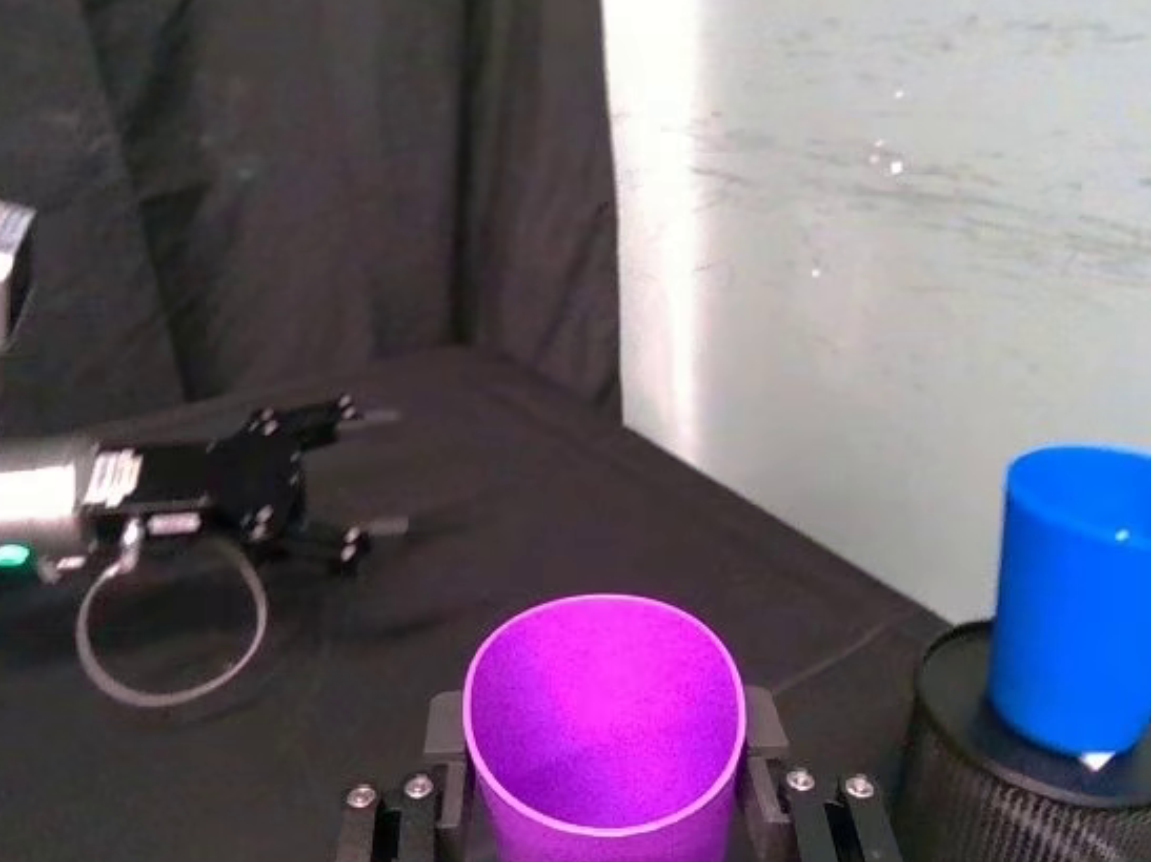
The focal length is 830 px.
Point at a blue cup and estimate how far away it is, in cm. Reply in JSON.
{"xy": [1105, 591], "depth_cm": 22.4}
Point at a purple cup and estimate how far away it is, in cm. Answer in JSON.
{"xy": [607, 715], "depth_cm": 17.6}
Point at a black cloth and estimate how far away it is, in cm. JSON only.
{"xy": [53, 821], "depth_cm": 37.0}
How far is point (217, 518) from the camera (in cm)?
39.8
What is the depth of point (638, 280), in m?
1.161
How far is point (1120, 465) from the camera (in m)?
0.265
